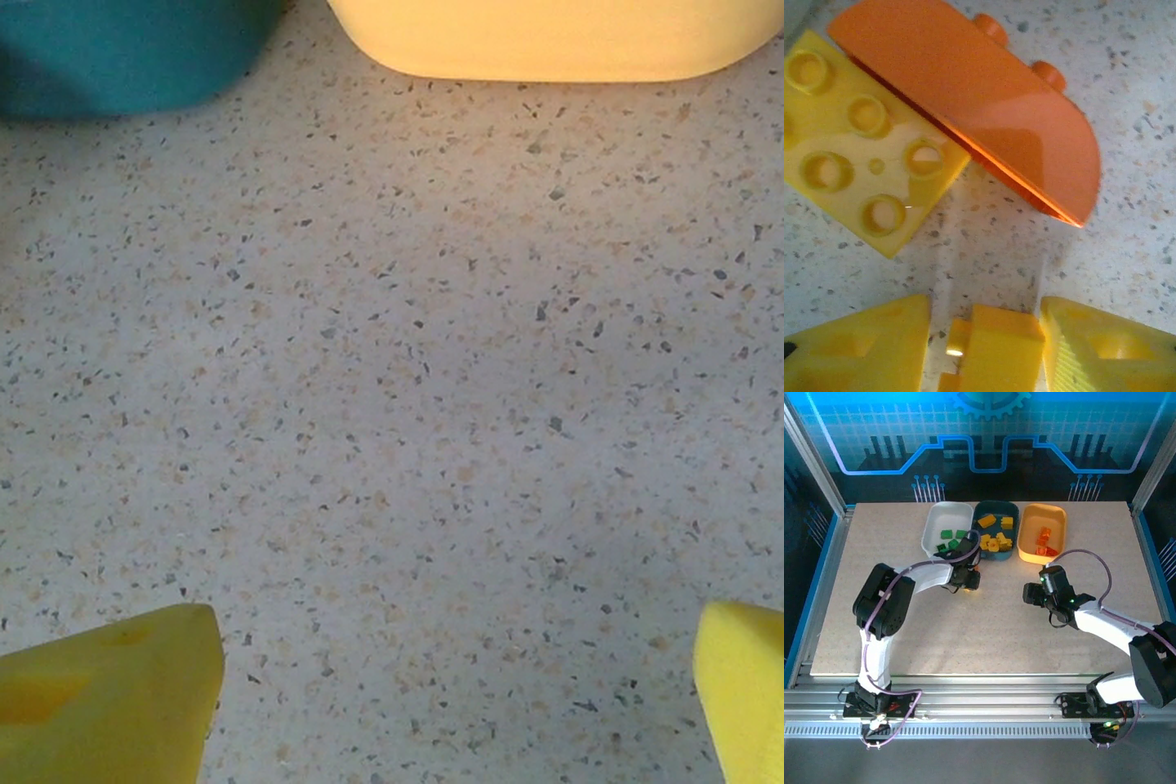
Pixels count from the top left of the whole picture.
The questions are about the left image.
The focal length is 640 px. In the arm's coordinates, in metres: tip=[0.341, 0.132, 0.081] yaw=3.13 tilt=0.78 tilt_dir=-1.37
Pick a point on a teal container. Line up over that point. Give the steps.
Teal container: at (87, 56)
Where the gripper would land: (512, 619)
Gap right in the image ≈ -0.114 m
Gap up in the image ≈ 0.158 m
Image right, in the arm's axes = (cos(yaw), sin(yaw)) = (cos(3.13), sin(3.13)) = (-1.000, 0.012)
Image up, in the arm's axes = (-sin(yaw), cos(yaw)) = (-0.012, -1.000)
Move = gap right · image right + gap up · image up = -0.114 · (-1.000, 0.012) + 0.158 · (-0.012, -1.000) = (0.112, -0.159) m
New position = tip + move = (0.341, 0.132) + (0.112, -0.159) = (0.453, -0.027) m
Length of the move = √(0.112² + (-0.159)²) = 0.194 m
Lined up to begin with (within 0.02 m)? 0.194 ≥ 0.02, so no
